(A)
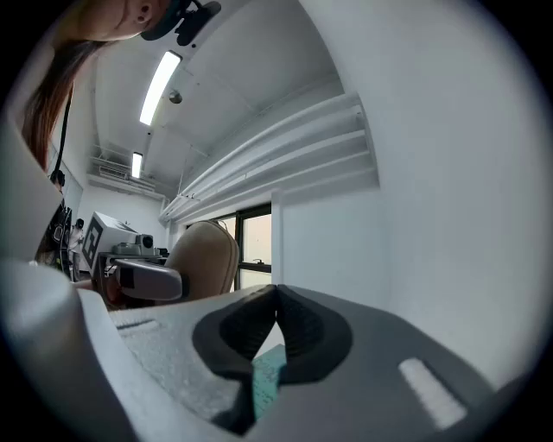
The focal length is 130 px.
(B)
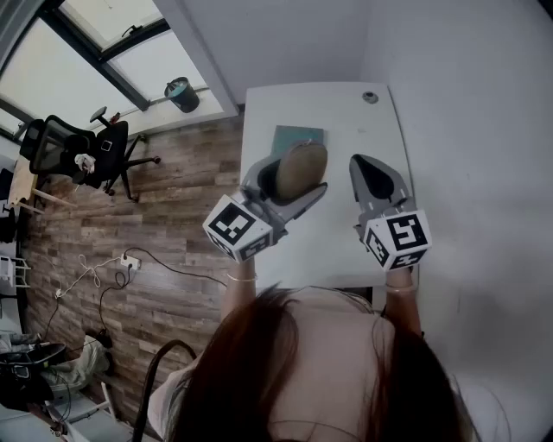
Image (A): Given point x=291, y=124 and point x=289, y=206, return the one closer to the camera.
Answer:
Point x=291, y=124
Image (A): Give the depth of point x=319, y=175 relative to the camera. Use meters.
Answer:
About 1.2 metres
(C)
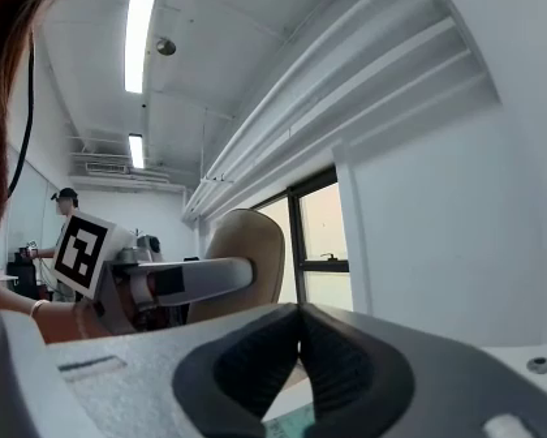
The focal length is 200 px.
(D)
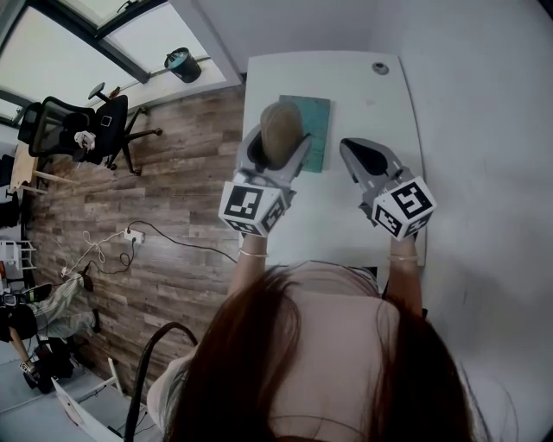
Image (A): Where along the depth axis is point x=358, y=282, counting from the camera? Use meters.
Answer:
About 0.9 metres
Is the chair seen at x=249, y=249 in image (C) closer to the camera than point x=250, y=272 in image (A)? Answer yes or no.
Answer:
Yes
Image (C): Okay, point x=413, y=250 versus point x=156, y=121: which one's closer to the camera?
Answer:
Point x=413, y=250
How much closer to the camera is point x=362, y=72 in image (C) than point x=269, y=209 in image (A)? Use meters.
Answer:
1.0 metres
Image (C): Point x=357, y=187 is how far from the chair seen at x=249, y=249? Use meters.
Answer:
About 1.2 metres
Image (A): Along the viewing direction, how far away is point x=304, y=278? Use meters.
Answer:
About 1.1 metres
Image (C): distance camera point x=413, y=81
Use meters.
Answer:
About 0.8 metres
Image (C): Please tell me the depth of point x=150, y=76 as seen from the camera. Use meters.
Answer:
About 2.2 metres
